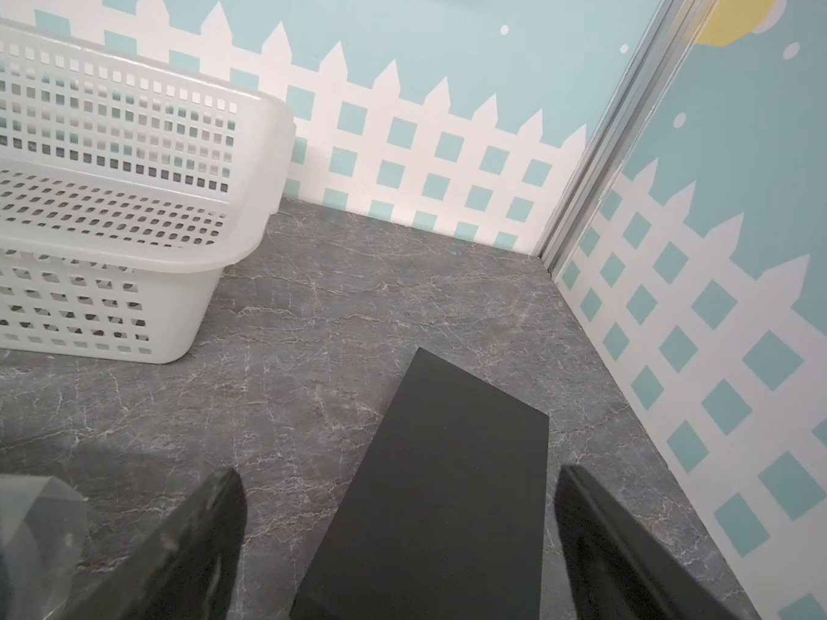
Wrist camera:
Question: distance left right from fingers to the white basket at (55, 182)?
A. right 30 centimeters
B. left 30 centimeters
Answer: B. left 30 centimeters

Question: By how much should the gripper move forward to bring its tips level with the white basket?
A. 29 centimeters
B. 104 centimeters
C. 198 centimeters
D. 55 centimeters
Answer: A. 29 centimeters

